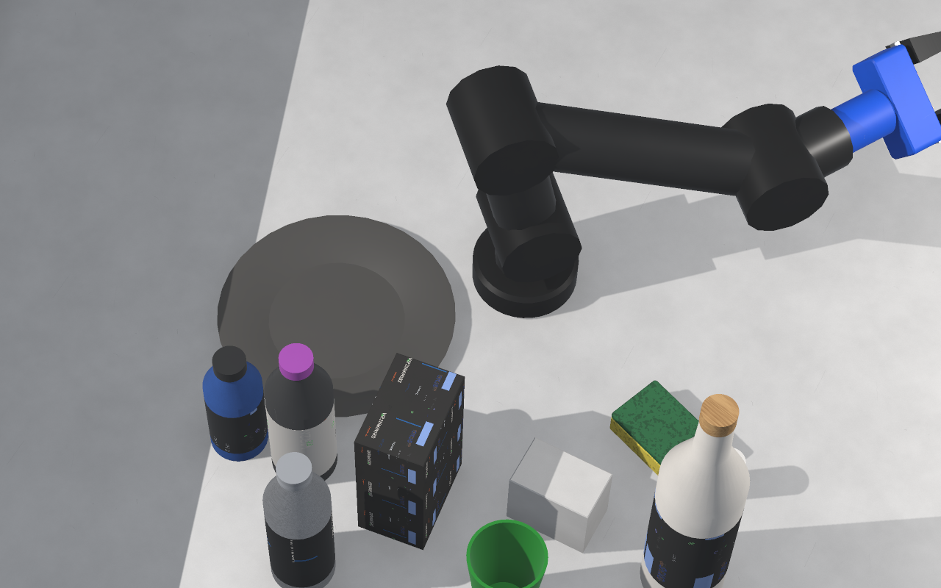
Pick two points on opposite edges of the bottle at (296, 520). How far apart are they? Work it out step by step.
True span ≈ 5.6 cm
Edge pixels: (266, 523), (331, 517)
Span in the image = sqrt((331 - 266)^2 + (523 - 517)^2) = 65 px
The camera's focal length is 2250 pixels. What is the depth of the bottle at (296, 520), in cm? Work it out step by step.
Depth = focal length * true span / span in the image = 2250 * 5.6 / 65 = 193.8 cm
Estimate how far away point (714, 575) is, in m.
1.96
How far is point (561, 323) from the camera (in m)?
2.17
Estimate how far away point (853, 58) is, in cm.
235.0
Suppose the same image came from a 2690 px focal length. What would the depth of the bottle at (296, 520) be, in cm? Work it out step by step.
Depth = focal length * true span / span in the image = 2690 * 5.6 / 65 = 231.8 cm
